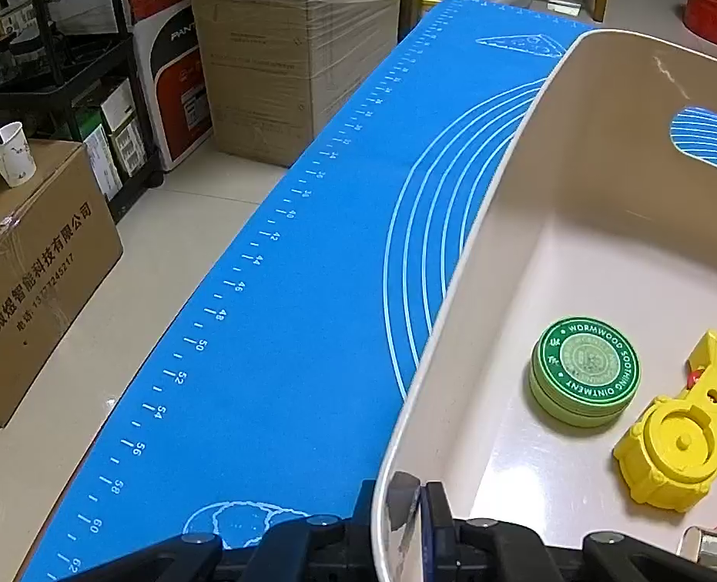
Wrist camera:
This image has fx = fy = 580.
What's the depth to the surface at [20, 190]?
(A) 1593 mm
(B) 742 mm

B

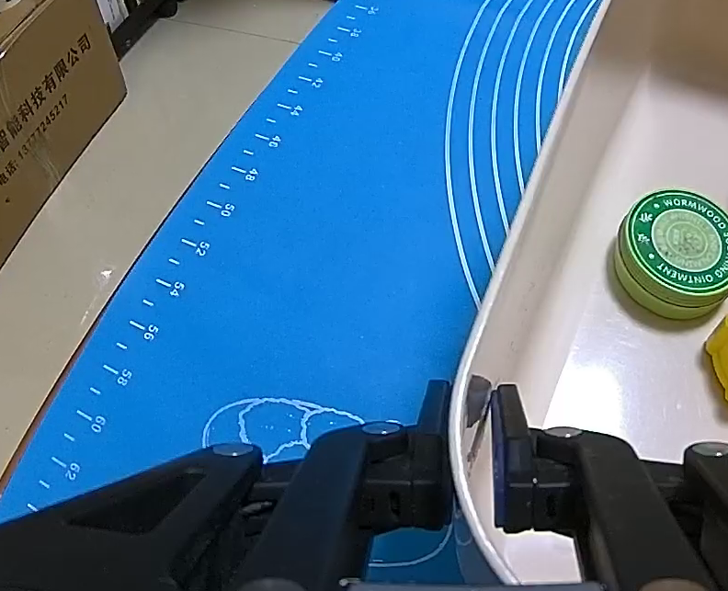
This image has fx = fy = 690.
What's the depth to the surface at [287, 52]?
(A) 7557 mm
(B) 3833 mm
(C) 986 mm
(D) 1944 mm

C

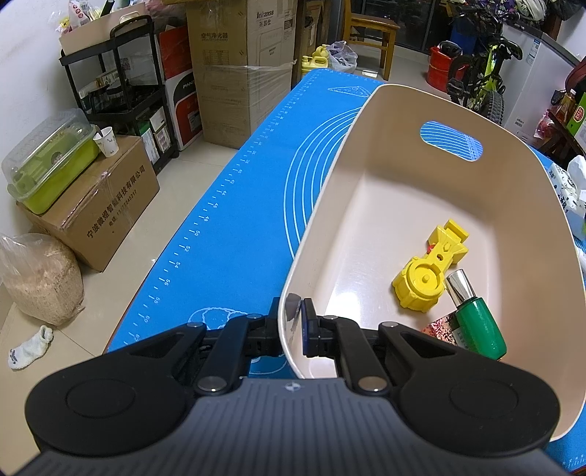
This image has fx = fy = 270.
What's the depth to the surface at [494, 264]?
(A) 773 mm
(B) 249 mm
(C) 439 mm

B

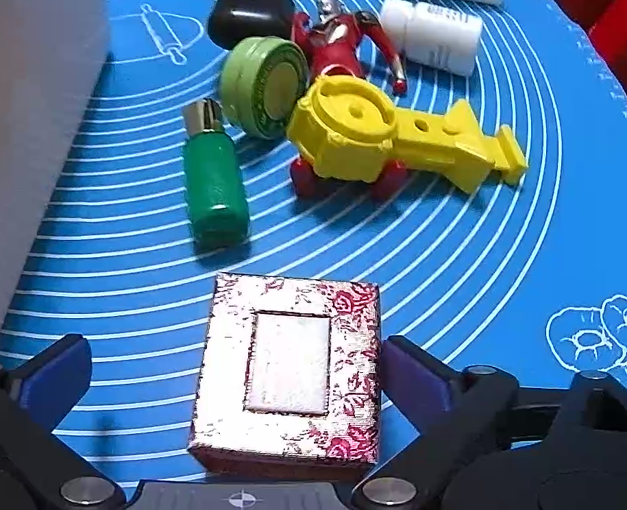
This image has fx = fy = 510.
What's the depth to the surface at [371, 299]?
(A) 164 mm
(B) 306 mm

A

